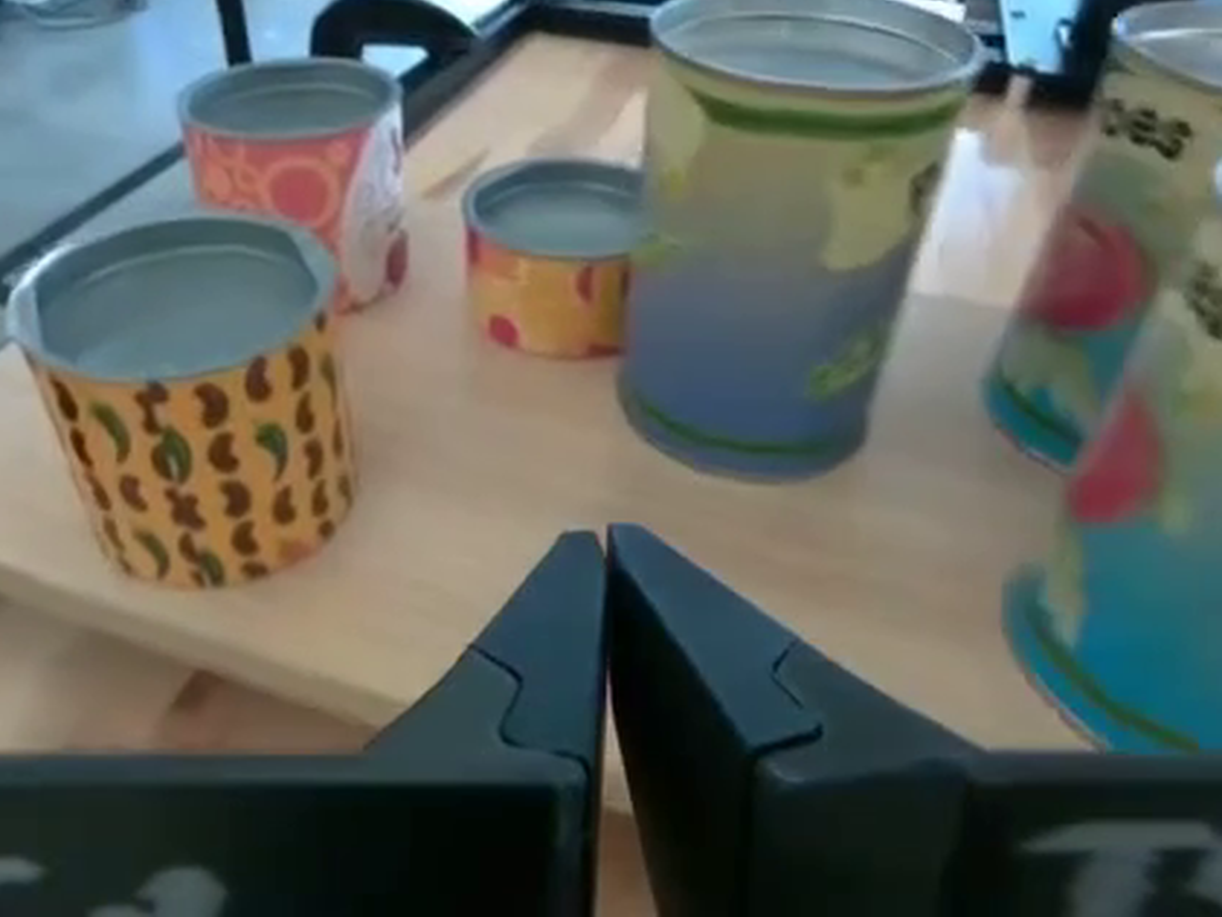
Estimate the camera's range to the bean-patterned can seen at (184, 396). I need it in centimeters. 17.8 cm
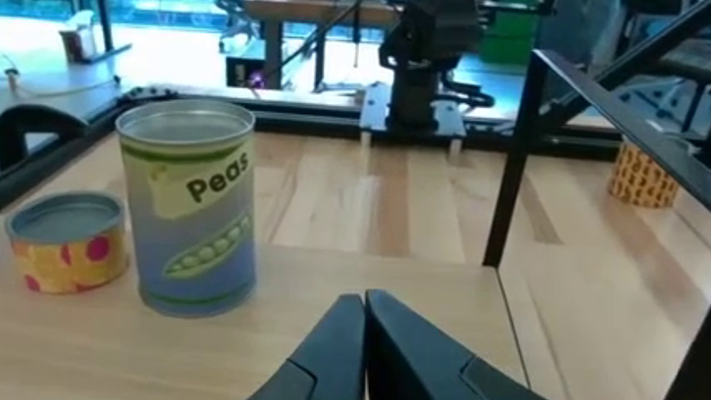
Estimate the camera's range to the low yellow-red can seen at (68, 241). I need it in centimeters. 29.0 cm
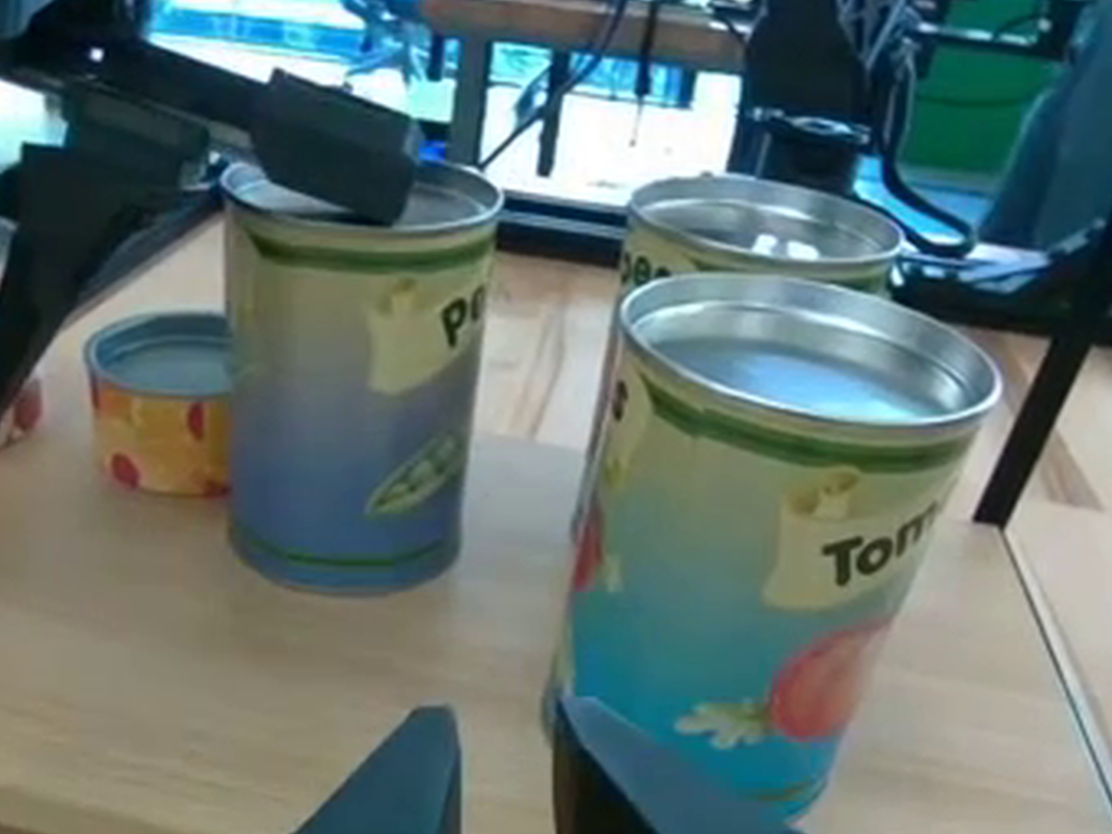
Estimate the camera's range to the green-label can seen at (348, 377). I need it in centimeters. 25.3 cm
